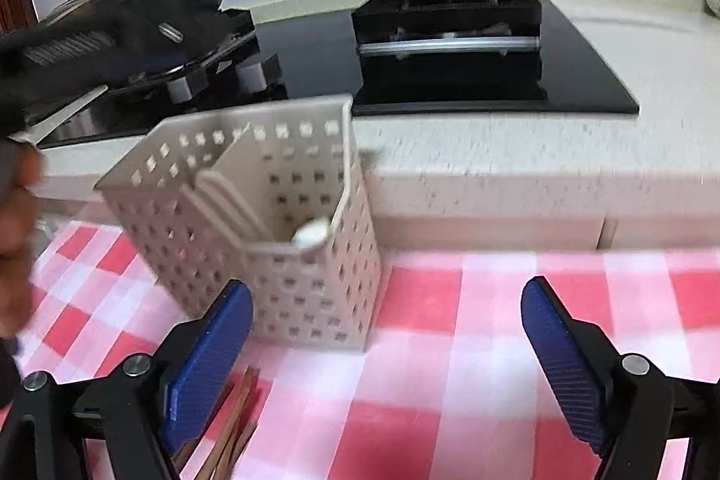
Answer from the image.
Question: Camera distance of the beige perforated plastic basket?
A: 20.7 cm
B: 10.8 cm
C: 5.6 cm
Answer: A: 20.7 cm

